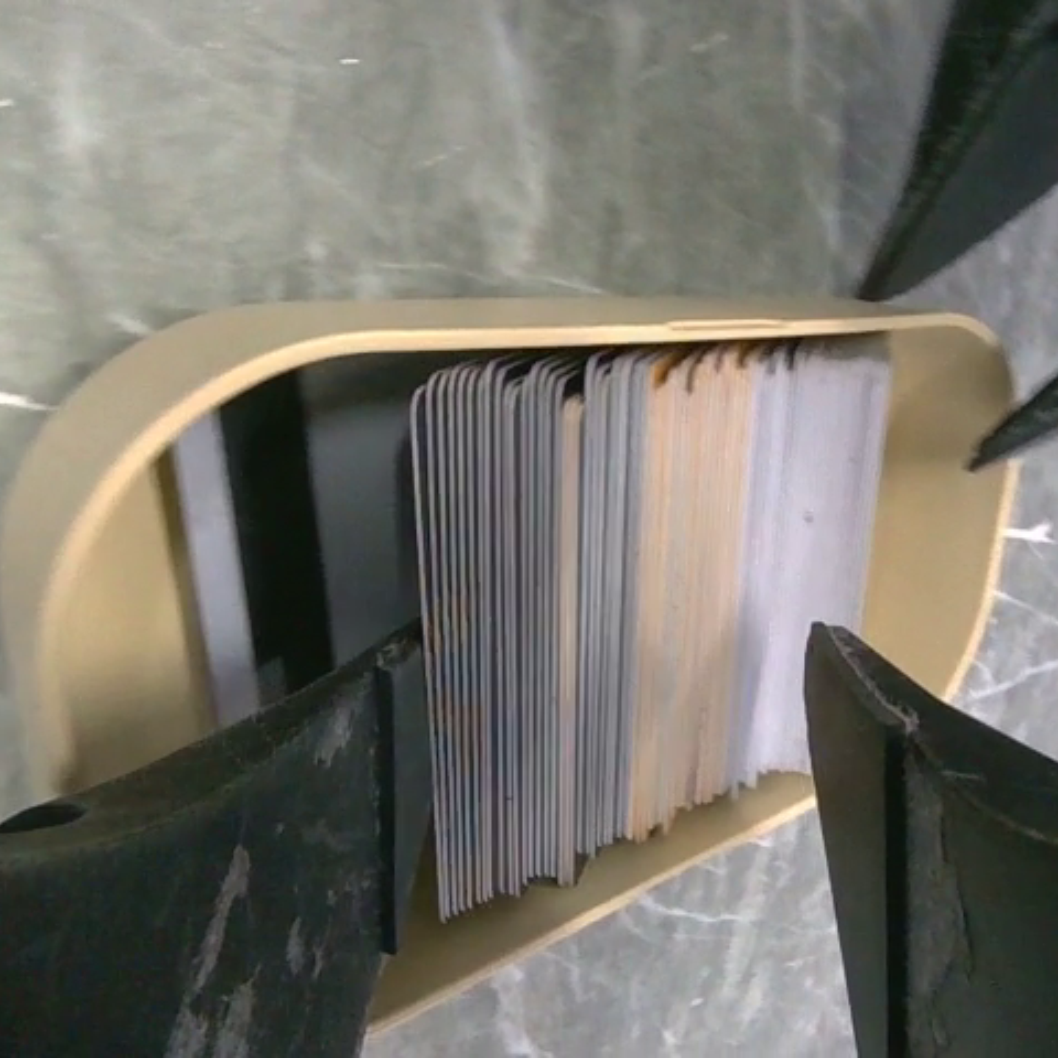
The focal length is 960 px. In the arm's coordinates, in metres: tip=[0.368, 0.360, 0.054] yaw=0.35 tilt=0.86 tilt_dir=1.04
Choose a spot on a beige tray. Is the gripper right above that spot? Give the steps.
Beige tray: pixel (142, 710)
Going straight down, the gripper lands at: (602, 631)
Offset right in the picture ~ -0.061 m
Offset up in the picture ~ -0.002 m
Picture right, in the arm's axes = (cos(yaw), sin(yaw)) = (cos(0.35), sin(0.35)) = (0.939, 0.343)
Picture up, in the arm's axes = (-sin(yaw), cos(yaw)) = (-0.343, 0.939)
Move = offset right * picture right + offset up * picture up = -0.061 * (0.939, 0.343) + (-0.002) * (-0.343, 0.939) = (-0.057, -0.023) m
New position = tip + move = (0.368, 0.360) + (-0.057, -0.023) = (0.311, 0.337) m
Length of the move = sqrt((-0.057)**2 + (-0.023)**2) = 0.061 m
Lined up (within 0.02 m)? 0.061 >= 0.02, so no
